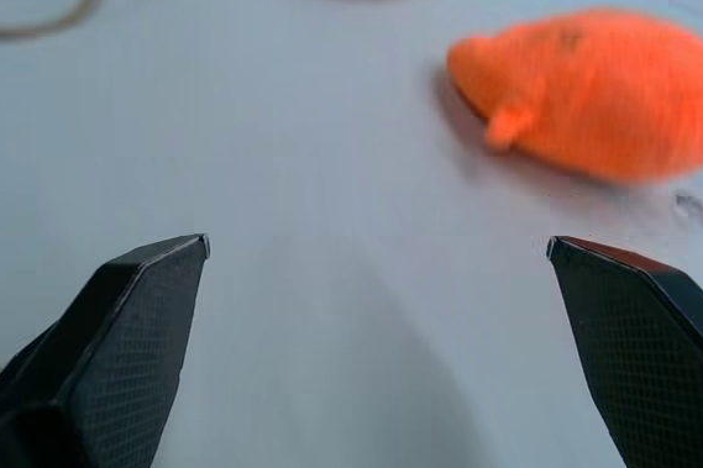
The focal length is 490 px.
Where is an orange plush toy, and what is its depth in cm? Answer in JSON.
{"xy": [614, 95], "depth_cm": 16.2}
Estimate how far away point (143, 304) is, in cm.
7.2
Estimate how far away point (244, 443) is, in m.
0.119
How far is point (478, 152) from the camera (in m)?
0.204
